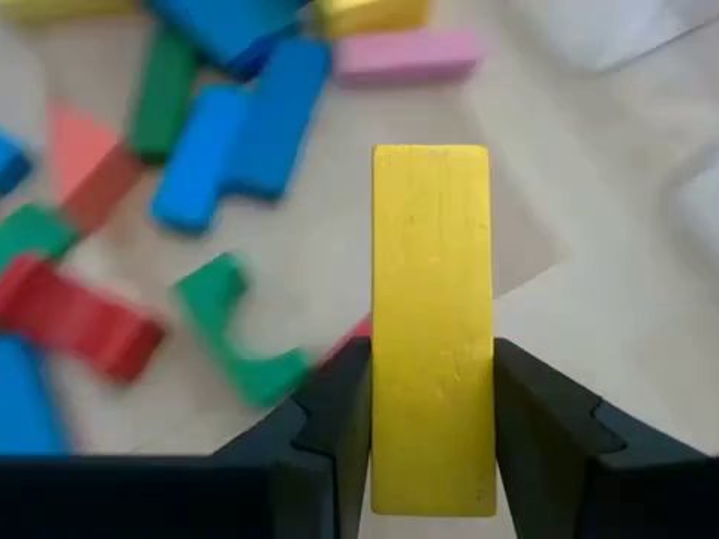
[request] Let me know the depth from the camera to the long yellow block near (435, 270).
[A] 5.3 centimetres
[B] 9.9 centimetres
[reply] B
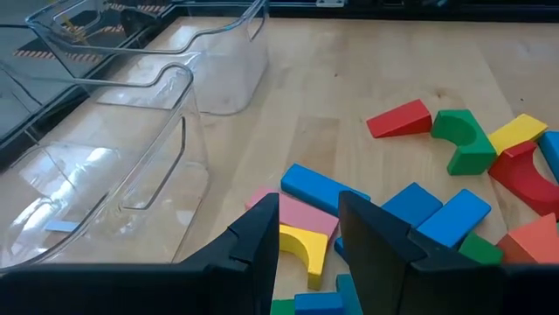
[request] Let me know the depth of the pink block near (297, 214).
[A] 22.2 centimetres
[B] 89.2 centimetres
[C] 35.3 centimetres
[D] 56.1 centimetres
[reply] A
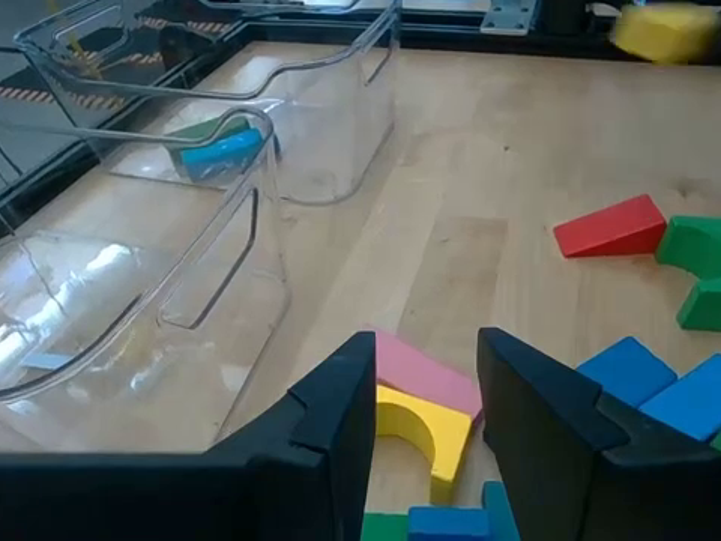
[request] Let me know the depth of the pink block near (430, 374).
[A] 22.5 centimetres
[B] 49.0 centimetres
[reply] A
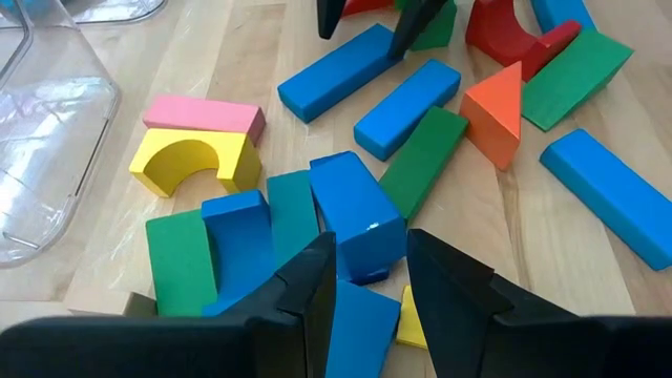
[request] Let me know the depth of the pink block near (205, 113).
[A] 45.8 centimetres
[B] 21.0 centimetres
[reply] B
